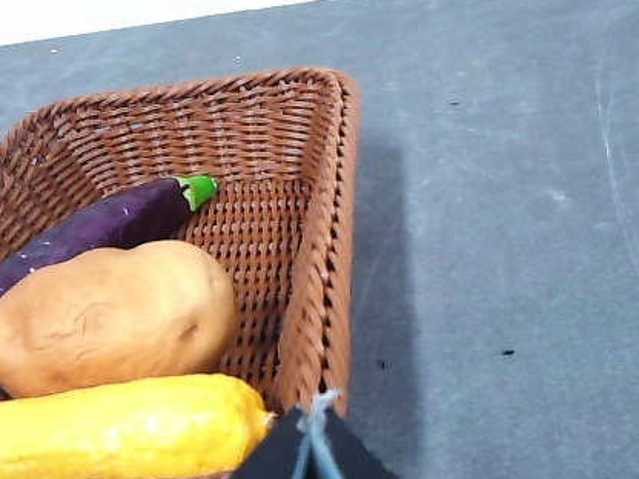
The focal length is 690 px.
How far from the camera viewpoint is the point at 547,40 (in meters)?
0.539

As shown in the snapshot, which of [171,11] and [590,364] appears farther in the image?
[171,11]

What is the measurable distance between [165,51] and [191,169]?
11.30 inches

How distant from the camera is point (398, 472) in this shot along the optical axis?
246 mm

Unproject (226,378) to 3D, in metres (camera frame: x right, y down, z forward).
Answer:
(-0.031, 0.047, 0.230)

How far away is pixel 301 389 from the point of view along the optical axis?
0.652 feet

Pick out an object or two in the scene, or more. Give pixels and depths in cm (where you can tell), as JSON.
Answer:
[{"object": "purple eggplant", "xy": [79, 238], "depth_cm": 30.8}, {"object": "orange-brown potato", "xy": [109, 317], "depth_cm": 23.9}, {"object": "brown wicker basket", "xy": [307, 227]}, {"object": "yellow corn cob", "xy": [79, 435], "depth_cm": 21.6}]

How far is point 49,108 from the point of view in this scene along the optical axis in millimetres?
408

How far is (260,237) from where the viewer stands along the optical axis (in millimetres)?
367

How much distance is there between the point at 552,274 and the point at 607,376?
0.066 m

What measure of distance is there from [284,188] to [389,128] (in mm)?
101

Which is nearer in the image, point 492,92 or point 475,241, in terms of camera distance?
point 475,241

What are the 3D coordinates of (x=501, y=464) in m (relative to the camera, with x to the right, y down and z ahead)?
(0.065, 0.080, 0.243)

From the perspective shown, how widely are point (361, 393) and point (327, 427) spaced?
0.561 feet

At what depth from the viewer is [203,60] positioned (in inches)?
24.53

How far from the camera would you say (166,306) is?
0.799ft

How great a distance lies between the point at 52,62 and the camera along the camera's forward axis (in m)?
0.682

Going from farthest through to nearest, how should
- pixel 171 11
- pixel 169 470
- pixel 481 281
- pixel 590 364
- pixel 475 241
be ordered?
pixel 171 11 → pixel 475 241 → pixel 481 281 → pixel 590 364 → pixel 169 470
